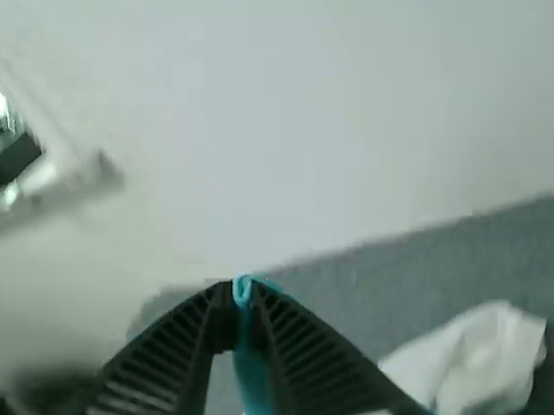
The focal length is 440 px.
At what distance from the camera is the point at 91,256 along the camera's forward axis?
25.13 inches

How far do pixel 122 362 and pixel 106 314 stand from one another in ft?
2.253

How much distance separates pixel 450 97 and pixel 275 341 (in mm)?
429

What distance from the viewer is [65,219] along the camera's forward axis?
599 millimetres

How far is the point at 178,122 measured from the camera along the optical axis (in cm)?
50.4

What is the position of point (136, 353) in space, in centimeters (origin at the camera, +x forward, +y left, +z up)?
(9.5, 3.0, -3.2)

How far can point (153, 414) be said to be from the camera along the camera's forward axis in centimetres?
8.0

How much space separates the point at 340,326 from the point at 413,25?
1.079ft

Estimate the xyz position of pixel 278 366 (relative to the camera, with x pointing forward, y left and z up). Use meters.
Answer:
(0.096, 0.000, -0.034)

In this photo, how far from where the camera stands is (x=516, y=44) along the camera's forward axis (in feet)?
1.397

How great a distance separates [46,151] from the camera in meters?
0.535

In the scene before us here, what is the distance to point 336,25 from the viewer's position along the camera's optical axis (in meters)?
0.433

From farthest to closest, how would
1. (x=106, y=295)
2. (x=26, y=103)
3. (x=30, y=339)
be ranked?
1. (x=30, y=339)
2. (x=106, y=295)
3. (x=26, y=103)

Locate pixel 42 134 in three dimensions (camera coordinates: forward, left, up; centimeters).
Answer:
(52.2, 27.7, 8.7)

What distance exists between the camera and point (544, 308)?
1.418 feet

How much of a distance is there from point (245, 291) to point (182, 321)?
0.077ft

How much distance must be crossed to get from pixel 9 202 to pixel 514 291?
23.90 inches

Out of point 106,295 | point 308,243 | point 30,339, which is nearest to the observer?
point 308,243

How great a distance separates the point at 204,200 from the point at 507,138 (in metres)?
0.354

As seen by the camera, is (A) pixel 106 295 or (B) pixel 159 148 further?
(A) pixel 106 295

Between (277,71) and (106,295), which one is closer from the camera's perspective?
(277,71)

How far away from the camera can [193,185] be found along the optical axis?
1.811 feet

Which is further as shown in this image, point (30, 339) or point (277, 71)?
point (30, 339)
